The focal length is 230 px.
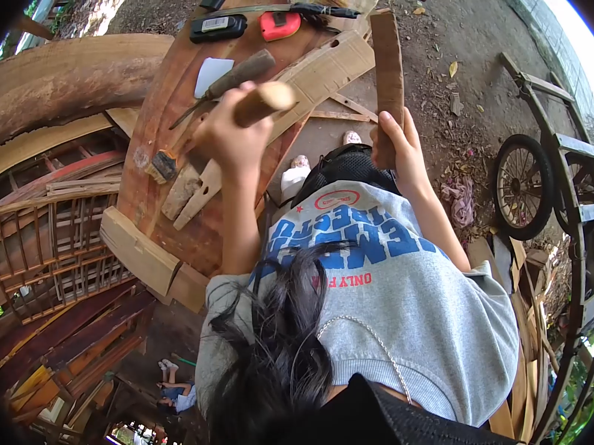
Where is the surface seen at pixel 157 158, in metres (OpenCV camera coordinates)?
(-0.271, -0.126, 0.371)

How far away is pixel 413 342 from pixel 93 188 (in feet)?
4.302

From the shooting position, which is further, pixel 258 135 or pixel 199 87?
pixel 199 87

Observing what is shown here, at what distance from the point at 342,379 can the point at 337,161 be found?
32.6 centimetres

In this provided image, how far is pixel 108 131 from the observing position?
1.066 metres

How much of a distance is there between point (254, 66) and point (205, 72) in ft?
0.341

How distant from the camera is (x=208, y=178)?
1.228 ft

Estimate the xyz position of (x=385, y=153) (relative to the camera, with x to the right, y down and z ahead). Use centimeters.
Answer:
(11.5, -9.1, 27.3)

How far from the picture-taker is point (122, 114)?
0.879 metres

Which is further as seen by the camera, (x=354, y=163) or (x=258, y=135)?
(x=354, y=163)

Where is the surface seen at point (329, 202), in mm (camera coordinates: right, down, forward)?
(51, -31, 351)

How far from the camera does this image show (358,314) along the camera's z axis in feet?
0.636

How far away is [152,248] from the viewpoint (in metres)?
0.435

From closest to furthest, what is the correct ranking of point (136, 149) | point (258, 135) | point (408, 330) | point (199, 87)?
point (408, 330) → point (258, 135) → point (199, 87) → point (136, 149)

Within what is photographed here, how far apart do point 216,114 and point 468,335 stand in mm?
309

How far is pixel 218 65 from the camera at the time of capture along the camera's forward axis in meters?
0.313

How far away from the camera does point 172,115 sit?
352mm

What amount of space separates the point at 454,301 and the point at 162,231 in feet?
1.762

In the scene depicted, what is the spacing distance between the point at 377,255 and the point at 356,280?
1.32 inches

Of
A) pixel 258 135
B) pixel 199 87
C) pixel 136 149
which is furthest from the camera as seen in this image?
pixel 136 149

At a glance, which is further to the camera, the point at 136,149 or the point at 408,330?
the point at 136,149

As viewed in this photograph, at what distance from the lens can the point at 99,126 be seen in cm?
86.3

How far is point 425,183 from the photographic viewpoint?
0.849 feet
